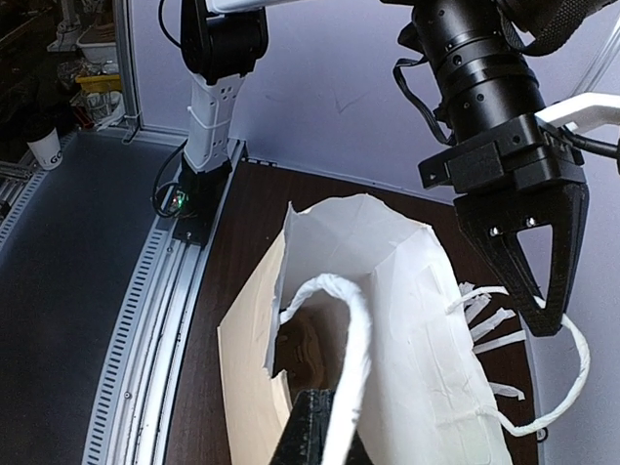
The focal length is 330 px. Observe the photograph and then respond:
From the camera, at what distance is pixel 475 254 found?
73.9 cm

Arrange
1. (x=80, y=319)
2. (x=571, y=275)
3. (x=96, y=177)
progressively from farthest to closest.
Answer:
(x=96, y=177) → (x=80, y=319) → (x=571, y=275)

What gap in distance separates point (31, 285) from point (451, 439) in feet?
2.235

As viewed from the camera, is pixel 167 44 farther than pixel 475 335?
Yes

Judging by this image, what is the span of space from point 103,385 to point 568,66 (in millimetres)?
1101

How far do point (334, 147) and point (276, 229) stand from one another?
267 millimetres

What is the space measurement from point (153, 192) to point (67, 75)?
0.568m

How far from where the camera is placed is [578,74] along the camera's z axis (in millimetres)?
527

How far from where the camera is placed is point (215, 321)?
52.7cm

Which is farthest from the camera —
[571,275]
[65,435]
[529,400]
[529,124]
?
[529,400]

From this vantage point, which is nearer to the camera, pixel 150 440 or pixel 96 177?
pixel 150 440

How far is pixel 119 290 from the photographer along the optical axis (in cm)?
51.3

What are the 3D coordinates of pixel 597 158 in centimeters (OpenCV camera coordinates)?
(62.1, -15.8, 51.6)

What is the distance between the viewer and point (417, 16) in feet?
0.541

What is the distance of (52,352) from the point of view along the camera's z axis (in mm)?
415

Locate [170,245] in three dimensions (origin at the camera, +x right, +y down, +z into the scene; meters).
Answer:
(-0.263, 0.025, 0.588)

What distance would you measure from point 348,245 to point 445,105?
12.1 cm

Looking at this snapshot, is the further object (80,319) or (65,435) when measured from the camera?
(80,319)

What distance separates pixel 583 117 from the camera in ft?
0.361

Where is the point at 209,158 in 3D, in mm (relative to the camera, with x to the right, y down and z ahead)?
(-158, -115, 496)

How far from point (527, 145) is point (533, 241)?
754 mm

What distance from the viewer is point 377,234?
24.1 centimetres

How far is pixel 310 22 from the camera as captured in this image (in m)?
0.549
